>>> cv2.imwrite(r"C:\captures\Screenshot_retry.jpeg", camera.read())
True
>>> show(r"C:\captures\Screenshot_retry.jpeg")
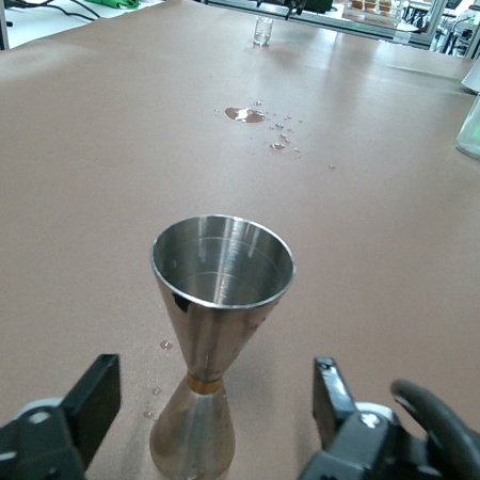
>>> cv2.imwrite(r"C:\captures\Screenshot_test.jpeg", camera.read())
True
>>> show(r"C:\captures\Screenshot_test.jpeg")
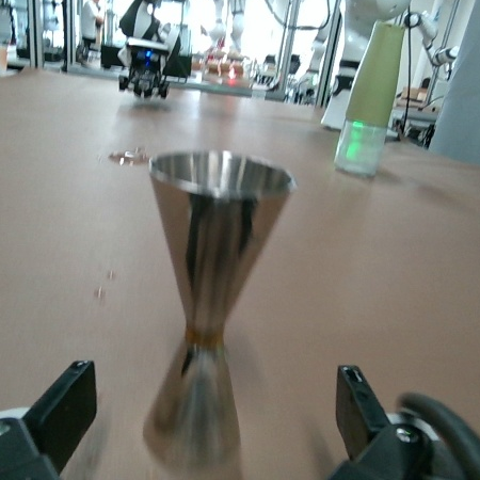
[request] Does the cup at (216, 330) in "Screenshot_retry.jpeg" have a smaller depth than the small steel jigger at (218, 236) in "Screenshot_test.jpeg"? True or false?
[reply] true
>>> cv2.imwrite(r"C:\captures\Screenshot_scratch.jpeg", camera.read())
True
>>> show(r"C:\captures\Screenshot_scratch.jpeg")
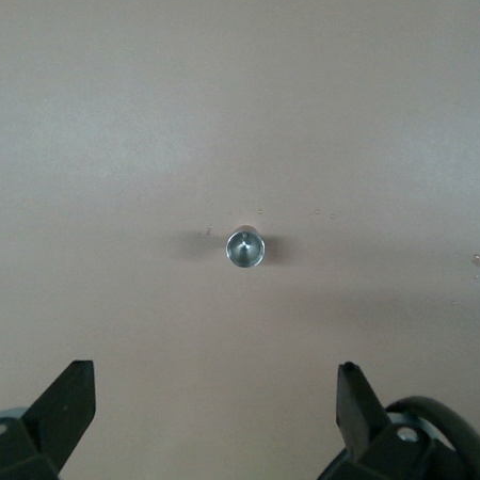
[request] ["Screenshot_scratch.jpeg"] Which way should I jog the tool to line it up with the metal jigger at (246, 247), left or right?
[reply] right
